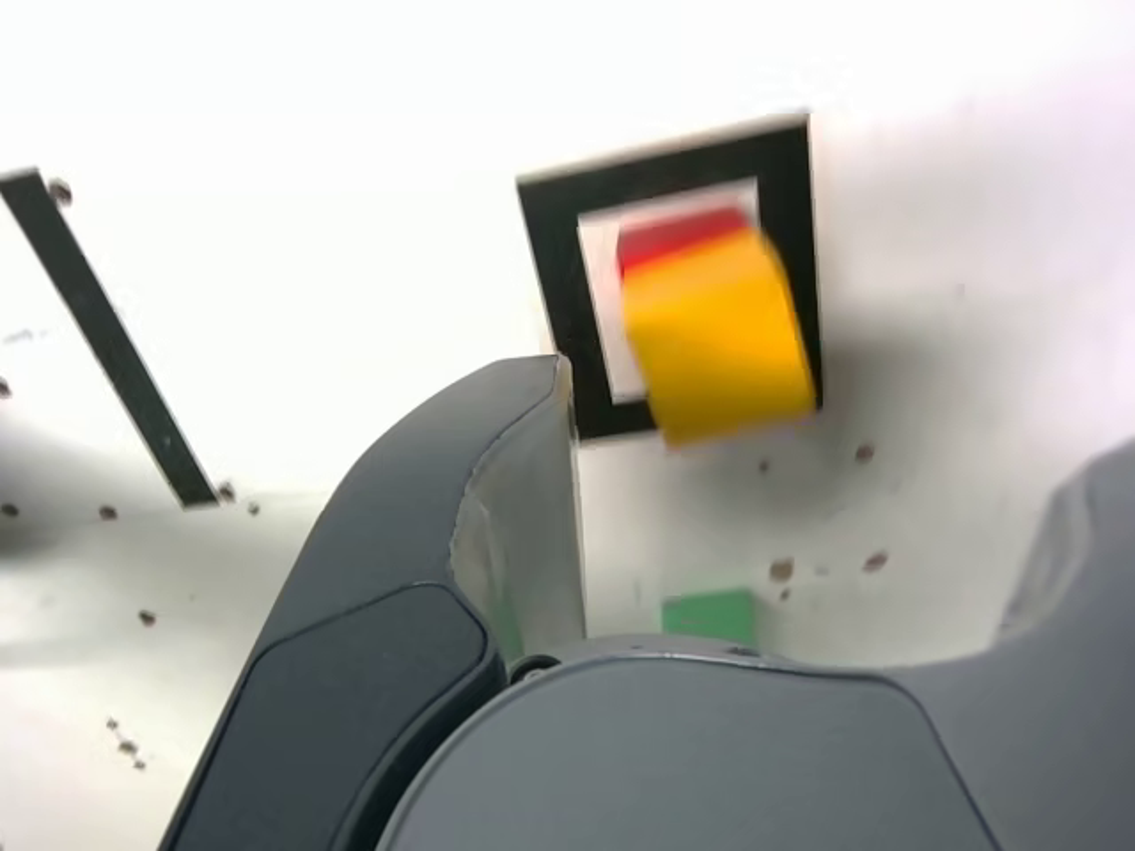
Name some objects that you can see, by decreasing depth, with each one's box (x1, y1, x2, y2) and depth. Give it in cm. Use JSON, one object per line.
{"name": "green block", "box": [661, 589, 757, 647], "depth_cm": 30.9}
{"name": "black strip", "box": [0, 170, 218, 507], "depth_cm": 27.0}
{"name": "black square frame", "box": [518, 115, 823, 440], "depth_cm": 22.6}
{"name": "yellow and red block", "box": [617, 207, 816, 445], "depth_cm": 18.0}

